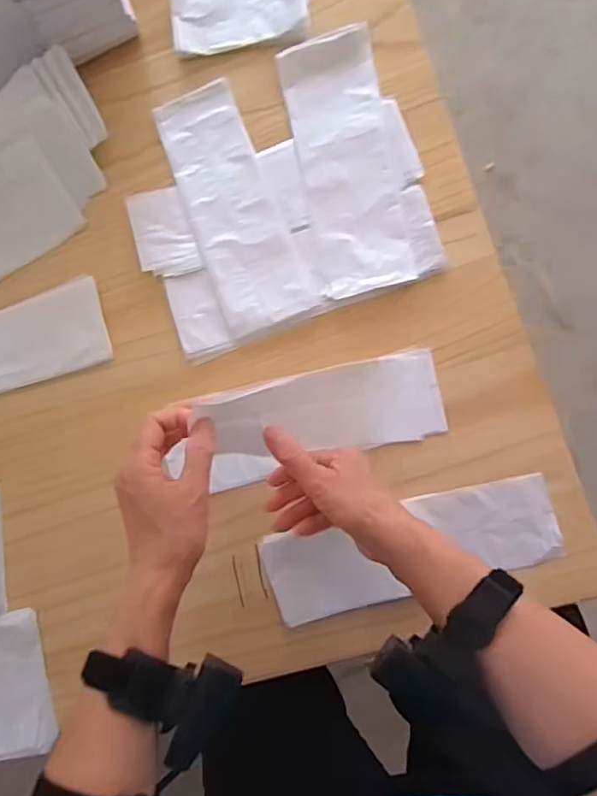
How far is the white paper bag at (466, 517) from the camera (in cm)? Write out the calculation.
Opposite edges: (267, 583), (555, 509)
Real span ≈ 26.1 cm
Apparent span = √((555 - 267)² + (583 - 509)²) = 297 px
Focal length ≈ 570 px
Distance = focal length × real span / apparent span = 570 × 26.1 / 297 = 50.1 cm
